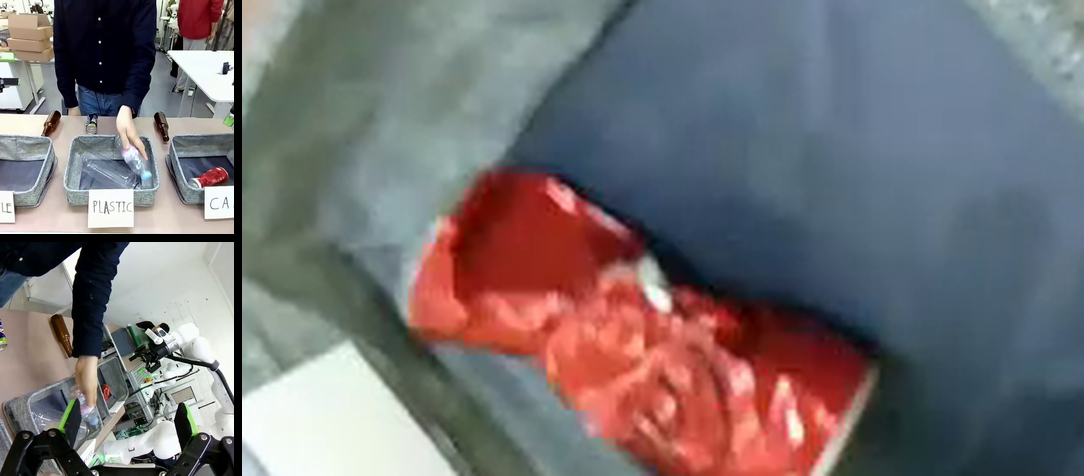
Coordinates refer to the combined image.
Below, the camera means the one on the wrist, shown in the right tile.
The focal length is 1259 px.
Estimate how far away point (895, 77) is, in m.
0.32
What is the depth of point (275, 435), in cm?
32.3
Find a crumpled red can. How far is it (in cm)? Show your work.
Pixel: (639, 349)
Edges: (432, 233), (835, 457)
Span in pixels = sqrt((835 - 432)^2 + (457 - 233)^2) = 461 px
Physical span: about 12.5 cm
Distance = focal length * physical span / span in pixels = 1259 * 12.5 / 461 = 34.1 cm
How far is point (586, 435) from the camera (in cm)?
37.8
